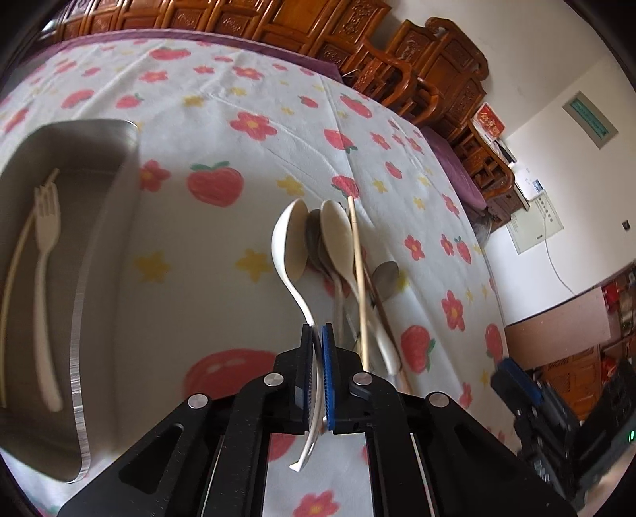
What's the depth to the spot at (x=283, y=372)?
Roughly 8.4 cm from the viewpoint.

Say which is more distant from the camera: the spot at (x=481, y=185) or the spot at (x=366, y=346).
The spot at (x=481, y=185) is further.

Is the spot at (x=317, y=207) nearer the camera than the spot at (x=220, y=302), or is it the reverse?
Should be the spot at (x=220, y=302).

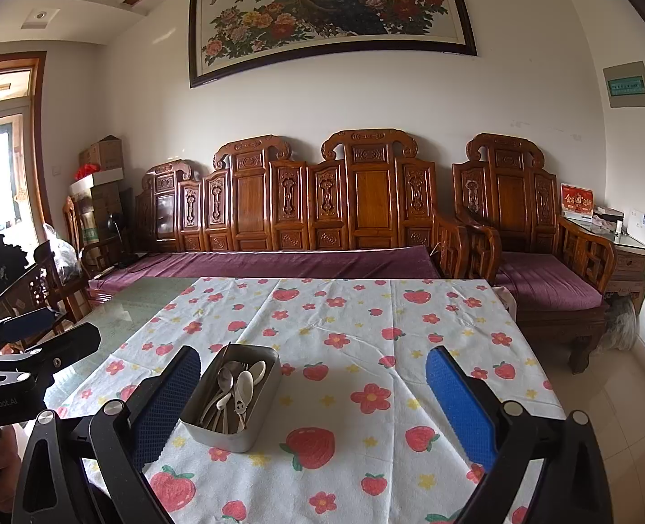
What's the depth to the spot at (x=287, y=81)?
Roughly 138.3 cm from the viewpoint.

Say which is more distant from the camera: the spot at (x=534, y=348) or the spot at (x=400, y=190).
The spot at (x=400, y=190) is further.

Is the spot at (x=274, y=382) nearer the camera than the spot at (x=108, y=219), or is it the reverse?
Should be the spot at (x=274, y=382).

